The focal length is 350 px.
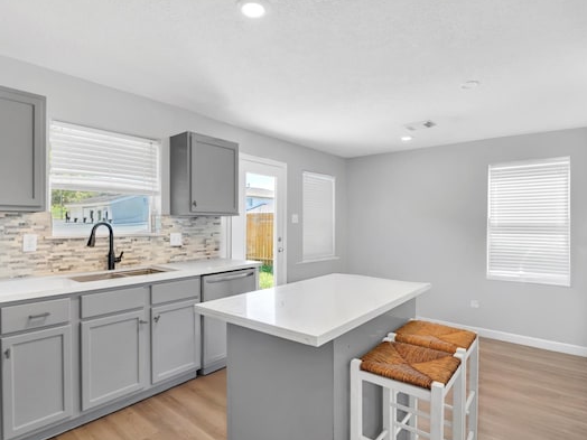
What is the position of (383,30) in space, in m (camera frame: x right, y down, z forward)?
(0.52, -1.08, 2.03)

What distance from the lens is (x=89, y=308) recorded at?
2332 millimetres

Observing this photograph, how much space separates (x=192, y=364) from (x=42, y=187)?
1.77m

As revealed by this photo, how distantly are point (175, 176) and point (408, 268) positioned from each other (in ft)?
11.3

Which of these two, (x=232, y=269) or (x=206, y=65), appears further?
(x=232, y=269)

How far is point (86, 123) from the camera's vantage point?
2.82 metres

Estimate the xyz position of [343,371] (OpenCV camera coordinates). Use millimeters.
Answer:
(219, 664, 1535)

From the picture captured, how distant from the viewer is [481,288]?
4395mm

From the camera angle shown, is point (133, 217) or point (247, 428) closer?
point (247, 428)

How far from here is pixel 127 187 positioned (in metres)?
3.14

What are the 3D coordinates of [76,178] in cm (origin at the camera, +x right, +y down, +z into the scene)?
(-174, -33, 284)

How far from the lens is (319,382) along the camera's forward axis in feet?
4.95

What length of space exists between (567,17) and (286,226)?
10.9 ft

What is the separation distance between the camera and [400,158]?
5154 millimetres

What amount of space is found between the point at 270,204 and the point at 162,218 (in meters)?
1.51

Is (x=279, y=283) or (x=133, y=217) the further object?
(x=279, y=283)

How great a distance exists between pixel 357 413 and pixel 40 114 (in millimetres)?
2638

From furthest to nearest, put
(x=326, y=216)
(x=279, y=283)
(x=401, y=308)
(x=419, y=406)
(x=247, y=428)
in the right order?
(x=326, y=216), (x=279, y=283), (x=419, y=406), (x=401, y=308), (x=247, y=428)

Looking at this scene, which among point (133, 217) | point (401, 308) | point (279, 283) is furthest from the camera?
point (279, 283)

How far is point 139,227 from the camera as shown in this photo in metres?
3.26

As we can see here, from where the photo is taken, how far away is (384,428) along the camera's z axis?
1.82 meters

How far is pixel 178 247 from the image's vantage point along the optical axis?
11.4 ft

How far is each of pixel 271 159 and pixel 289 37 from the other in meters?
2.37
